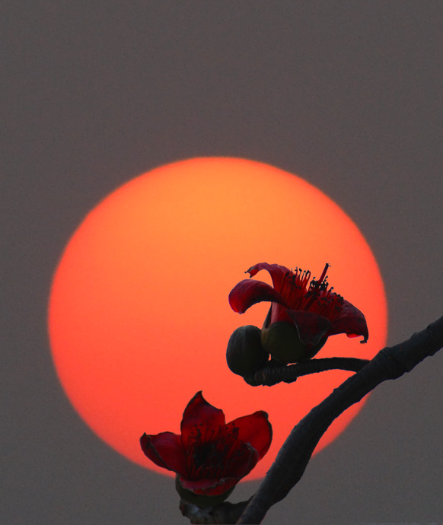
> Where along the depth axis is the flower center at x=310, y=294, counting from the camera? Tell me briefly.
The flower center at x=310, y=294 has a depth from the camera of 64.7 cm.
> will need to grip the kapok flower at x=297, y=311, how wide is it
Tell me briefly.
The real width of the kapok flower at x=297, y=311 is roughly 10.0 cm.
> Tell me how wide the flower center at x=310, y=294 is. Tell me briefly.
A gripper closing on the flower center at x=310, y=294 needs an opening of about 4.7 cm.
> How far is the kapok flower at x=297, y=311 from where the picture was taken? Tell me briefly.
In camera coordinates, the kapok flower at x=297, y=311 has a depth of 62.3 cm.
